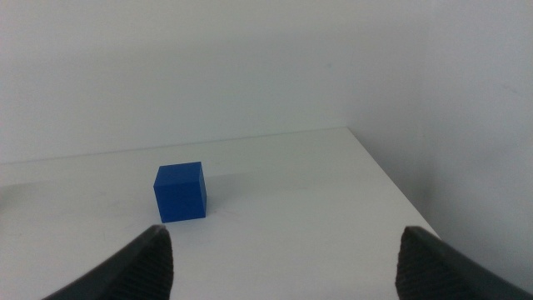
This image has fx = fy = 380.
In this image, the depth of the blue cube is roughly 43 centimetres.
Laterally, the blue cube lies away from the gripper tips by 10 centimetres left.
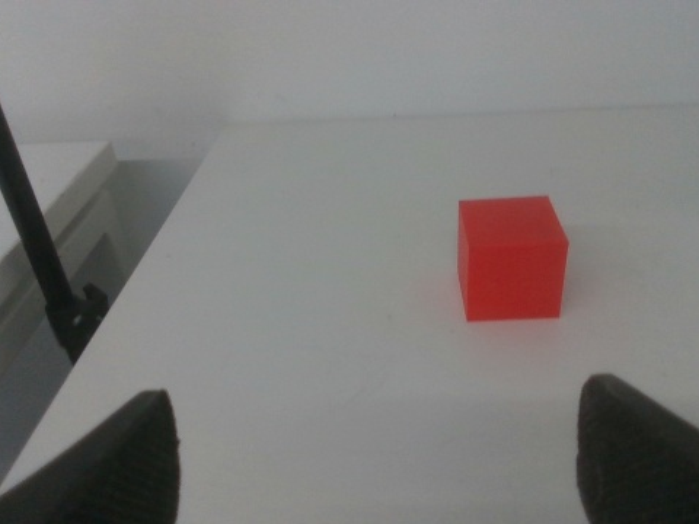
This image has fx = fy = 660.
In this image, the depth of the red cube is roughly 34 centimetres.
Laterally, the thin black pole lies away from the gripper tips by 24 centimetres left.
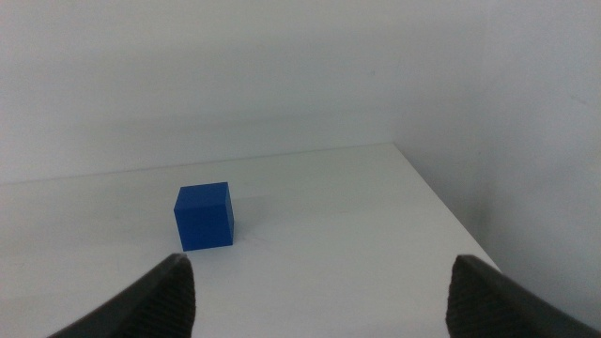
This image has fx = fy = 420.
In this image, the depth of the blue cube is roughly 43 centimetres.
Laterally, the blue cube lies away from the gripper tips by 10 centimetres left.
